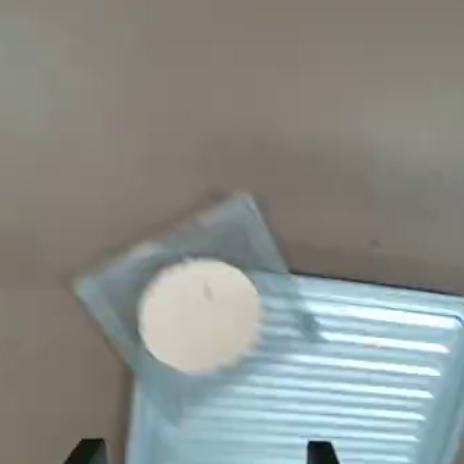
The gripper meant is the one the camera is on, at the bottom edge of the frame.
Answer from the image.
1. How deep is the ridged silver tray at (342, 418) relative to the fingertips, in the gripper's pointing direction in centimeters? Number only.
24.7
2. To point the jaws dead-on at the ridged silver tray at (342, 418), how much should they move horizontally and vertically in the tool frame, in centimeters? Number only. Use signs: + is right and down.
(8.7, 8.0)
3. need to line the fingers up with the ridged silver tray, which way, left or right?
right
